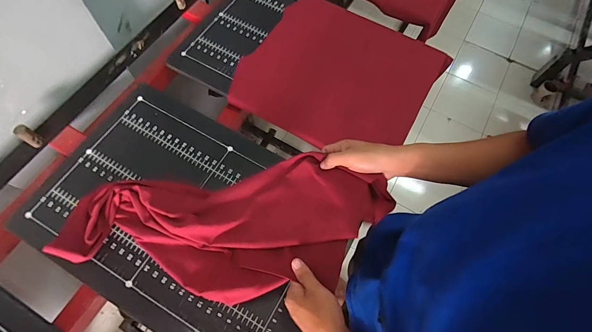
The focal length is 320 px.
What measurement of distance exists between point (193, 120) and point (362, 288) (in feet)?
1.618

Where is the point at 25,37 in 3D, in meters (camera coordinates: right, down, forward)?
(-0.531, -0.252, 0.619)

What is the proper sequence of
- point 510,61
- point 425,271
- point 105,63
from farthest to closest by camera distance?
point 510,61 → point 105,63 → point 425,271

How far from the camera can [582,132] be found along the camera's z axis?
0.276 metres

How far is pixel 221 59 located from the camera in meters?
0.803

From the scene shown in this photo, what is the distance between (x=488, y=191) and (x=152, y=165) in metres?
0.613

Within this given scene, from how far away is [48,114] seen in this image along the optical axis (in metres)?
0.710

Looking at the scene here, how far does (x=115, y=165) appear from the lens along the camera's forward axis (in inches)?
26.45

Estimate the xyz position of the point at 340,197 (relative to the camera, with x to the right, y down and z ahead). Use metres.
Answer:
(0.067, 0.047, 0.476)

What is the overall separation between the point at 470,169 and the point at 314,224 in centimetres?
24.3

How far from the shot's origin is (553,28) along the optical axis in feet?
7.111

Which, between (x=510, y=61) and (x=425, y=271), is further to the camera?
(x=510, y=61)

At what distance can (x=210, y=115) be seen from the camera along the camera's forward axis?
1.294 meters

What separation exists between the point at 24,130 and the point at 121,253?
32.7 centimetres

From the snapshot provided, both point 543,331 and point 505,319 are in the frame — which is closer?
point 543,331

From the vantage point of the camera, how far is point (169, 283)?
0.582 m

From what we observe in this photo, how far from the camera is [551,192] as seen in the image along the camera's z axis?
0.890 feet

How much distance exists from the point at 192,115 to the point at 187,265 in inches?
12.88

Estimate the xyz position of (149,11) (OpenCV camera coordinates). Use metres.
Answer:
(-0.420, -0.443, 0.902)

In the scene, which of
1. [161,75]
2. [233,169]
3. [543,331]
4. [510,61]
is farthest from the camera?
[510,61]

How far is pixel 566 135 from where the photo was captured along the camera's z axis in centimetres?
29.3

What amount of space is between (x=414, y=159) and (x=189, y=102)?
39.42 inches

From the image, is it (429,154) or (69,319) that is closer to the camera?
(429,154)
